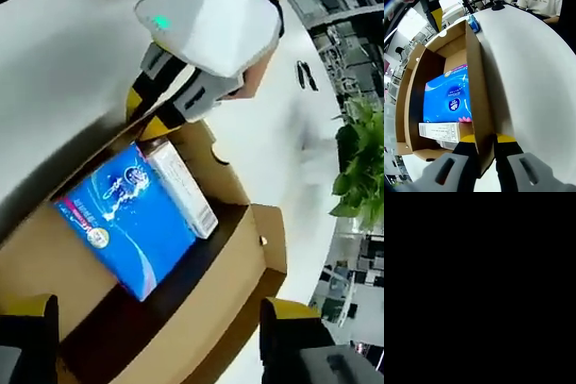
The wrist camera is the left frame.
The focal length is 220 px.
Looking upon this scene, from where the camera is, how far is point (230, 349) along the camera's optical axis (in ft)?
0.88

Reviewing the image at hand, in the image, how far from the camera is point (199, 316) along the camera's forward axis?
229 mm

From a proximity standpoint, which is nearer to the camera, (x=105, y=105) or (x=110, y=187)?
(x=110, y=187)

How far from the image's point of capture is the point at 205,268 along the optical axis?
0.22 metres

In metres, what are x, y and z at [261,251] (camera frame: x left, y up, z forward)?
(-0.106, -0.086, 0.318)

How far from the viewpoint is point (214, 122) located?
0.37m

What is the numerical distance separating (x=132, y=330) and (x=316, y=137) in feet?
2.90

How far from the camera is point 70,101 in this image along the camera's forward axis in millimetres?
216

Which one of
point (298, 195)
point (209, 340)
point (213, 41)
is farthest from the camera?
point (298, 195)

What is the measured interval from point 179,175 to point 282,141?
1.361ft

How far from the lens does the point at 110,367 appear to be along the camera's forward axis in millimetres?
161

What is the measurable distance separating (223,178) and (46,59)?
0.848ft

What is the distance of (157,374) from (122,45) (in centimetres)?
43.5

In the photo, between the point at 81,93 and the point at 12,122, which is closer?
the point at 12,122

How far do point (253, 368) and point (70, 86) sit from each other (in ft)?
2.64

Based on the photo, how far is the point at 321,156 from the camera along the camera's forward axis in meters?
0.56

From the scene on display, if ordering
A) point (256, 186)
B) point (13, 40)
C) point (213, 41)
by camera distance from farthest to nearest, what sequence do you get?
point (256, 186), point (13, 40), point (213, 41)

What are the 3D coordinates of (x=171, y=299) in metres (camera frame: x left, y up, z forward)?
(0.017, -0.109, 0.209)

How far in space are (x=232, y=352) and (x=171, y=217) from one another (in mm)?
226

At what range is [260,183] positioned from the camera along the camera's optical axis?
17.96 inches

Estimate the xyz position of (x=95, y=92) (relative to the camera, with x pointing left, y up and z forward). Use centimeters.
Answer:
(11.2, 12.4, 23.6)

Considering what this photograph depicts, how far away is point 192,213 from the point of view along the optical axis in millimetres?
241

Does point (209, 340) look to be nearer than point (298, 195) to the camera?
Yes
